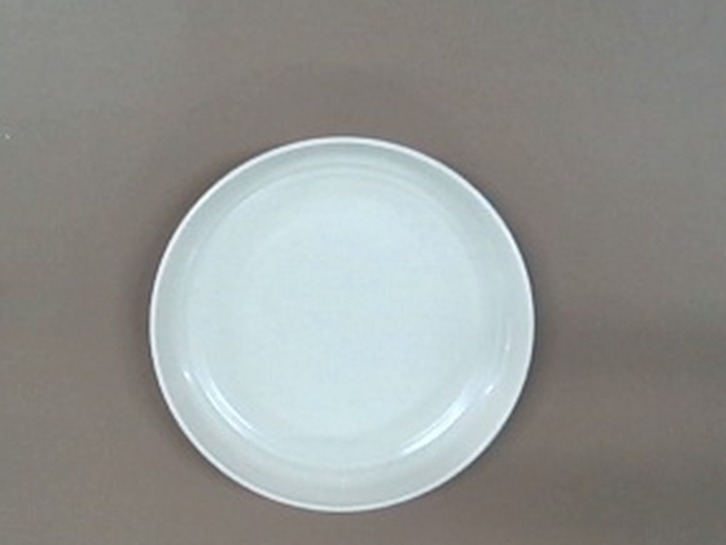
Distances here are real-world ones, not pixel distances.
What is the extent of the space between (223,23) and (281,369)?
0.181m

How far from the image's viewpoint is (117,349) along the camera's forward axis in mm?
526

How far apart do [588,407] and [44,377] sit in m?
0.300

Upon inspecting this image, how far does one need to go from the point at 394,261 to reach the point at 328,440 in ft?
0.345

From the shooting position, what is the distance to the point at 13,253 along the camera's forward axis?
1.690 ft

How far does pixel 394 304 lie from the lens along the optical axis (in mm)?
521

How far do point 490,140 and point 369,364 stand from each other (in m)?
0.134

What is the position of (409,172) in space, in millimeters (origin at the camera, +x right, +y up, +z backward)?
(23, 49, -499)

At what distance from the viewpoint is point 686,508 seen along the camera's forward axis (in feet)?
1.808

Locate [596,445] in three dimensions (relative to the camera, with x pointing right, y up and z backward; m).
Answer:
(0.130, -0.097, -0.543)

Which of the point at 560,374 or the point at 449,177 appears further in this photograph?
the point at 560,374

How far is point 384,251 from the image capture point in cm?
51.6

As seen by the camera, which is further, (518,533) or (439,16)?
(518,533)

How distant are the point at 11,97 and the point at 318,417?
233 millimetres

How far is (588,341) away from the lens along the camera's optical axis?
0.534m

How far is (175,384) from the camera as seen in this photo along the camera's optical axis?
50.9 cm

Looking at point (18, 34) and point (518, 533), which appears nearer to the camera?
point (18, 34)

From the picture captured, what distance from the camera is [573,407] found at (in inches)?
21.23

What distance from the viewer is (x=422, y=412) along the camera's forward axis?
530mm

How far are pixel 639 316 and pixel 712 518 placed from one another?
128 millimetres

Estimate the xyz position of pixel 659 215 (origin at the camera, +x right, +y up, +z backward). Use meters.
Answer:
(0.156, 0.029, -0.524)
